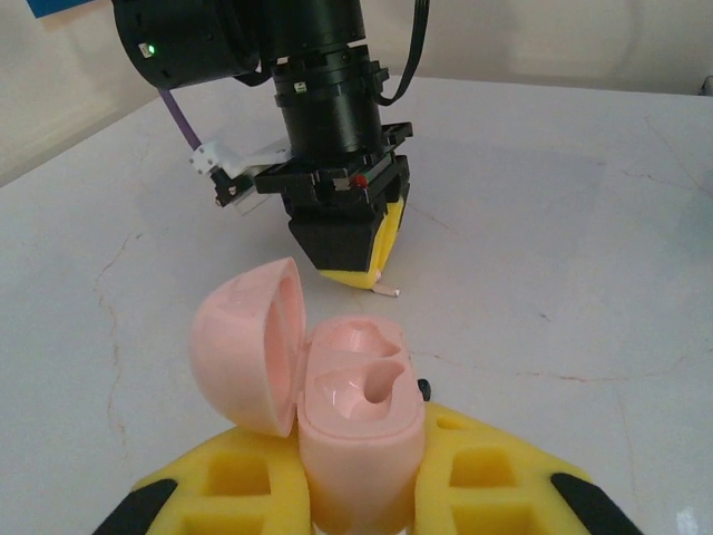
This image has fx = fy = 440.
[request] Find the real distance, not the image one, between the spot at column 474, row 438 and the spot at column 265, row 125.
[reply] 0.522 meters
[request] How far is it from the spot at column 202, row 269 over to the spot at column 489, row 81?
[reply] 0.444 meters
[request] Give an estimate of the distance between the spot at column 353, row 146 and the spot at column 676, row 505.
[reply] 0.236 meters
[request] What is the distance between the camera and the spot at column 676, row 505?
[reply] 0.199 meters
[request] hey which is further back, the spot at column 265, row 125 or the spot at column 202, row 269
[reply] the spot at column 265, row 125
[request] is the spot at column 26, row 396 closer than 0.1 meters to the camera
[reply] no
